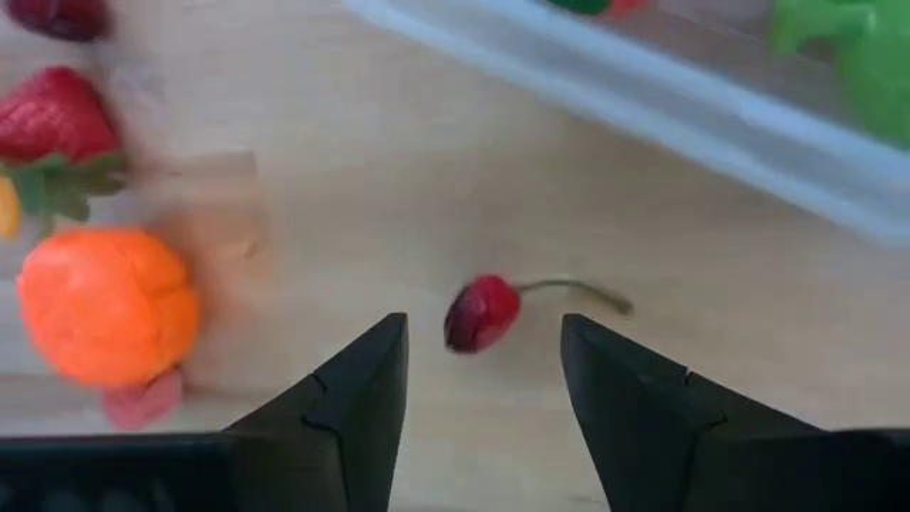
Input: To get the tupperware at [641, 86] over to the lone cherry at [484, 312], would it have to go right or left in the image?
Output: left
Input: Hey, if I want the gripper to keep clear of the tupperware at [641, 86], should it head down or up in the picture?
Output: down
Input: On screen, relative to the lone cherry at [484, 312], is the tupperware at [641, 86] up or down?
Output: up
